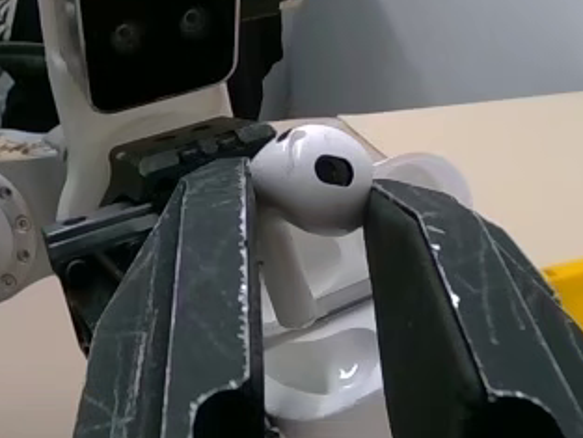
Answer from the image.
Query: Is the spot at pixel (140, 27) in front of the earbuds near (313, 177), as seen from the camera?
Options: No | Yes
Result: No
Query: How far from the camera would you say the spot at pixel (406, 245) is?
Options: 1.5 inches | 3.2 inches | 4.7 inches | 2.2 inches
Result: 3.2 inches
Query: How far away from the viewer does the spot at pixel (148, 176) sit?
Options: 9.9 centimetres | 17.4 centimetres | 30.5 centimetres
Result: 17.4 centimetres
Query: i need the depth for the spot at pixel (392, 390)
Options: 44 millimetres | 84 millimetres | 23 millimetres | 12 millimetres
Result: 84 millimetres
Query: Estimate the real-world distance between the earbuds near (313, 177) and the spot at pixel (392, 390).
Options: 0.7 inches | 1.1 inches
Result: 1.1 inches
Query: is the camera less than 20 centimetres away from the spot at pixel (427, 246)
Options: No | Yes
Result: Yes
